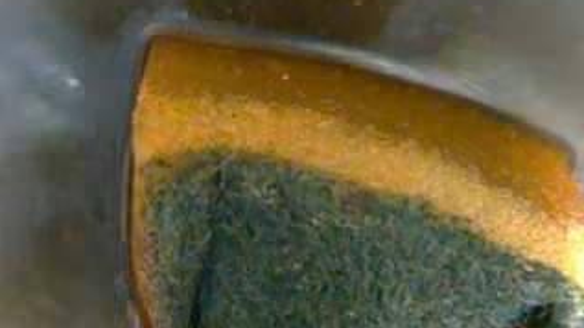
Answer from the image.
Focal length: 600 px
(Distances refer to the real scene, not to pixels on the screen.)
> Distance, the point at <350, 6> to the point at <557, 262>? Roughly is fine. Don't use digits.
forty-six millimetres
> How far does the camera sit from the point at <144, 52>? Roughly is fine. Don't use digits.
eighty-nine millimetres
> If I'm looking through this camera, how far away is the yellow-and-green sponge @ <354, 257>? Roughly is fine. Don't use digits.
eighty-two millimetres
